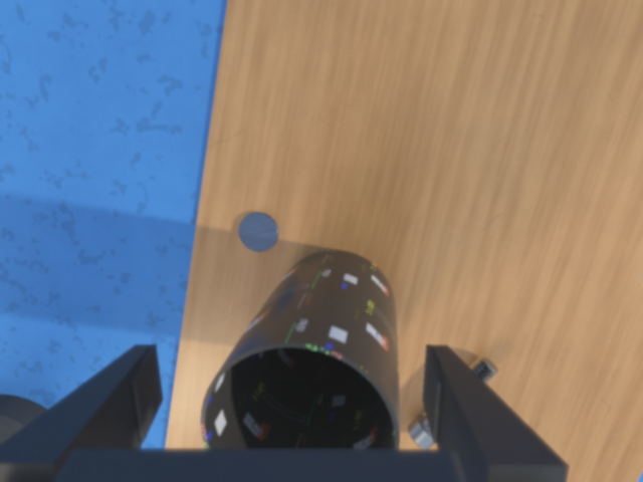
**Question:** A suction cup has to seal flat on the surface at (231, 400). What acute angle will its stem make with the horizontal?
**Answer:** 1 degree.

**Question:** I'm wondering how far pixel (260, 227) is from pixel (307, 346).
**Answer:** 11.4cm.

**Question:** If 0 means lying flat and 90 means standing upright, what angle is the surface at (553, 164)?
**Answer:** 0 degrees.

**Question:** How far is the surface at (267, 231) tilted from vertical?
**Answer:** 90 degrees.

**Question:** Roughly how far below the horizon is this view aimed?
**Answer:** 72 degrees.

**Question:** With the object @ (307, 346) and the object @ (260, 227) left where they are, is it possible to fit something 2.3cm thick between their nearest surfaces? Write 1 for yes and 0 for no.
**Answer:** 0

